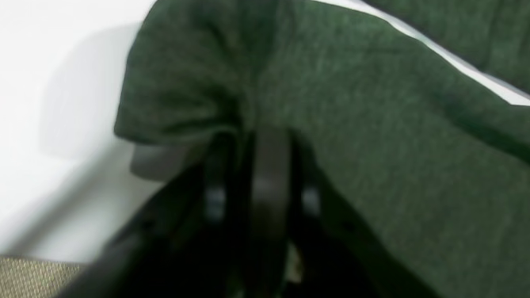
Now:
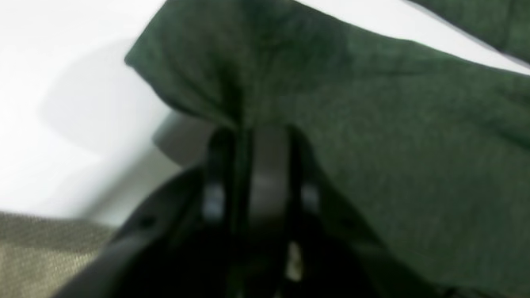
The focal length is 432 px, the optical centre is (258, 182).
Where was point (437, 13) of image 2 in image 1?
[418, 29]
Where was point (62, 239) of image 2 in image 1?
hidden
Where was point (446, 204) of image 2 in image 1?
[419, 232]
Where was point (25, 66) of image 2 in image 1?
out of view
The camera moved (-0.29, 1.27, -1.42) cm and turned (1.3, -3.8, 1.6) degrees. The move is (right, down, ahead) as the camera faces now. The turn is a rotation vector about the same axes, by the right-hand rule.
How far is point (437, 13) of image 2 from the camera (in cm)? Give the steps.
Same point in image 1: (418, 29)
Lens distortion: small
With the camera's turn undone = (418, 29) rotated by (-1.3, 3.8, -1.6) degrees = (446, 31)
Parallax in y = 31 - 13 = 18 px
Pixels from centre = 31 - 182 = -151 px
Depth = (focal length * move down - pixels from centre * move ahead) / parallax = (432 * 1.27 - (-151) * (-1.42)) / 18 = (548.64 - 214.42) / 18 = 334.22 / 18 = 18.6 cm
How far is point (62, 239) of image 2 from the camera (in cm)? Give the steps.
Same point in image 1: hidden, so can't triangulate
Estimated depth ≈ 77.9 cm
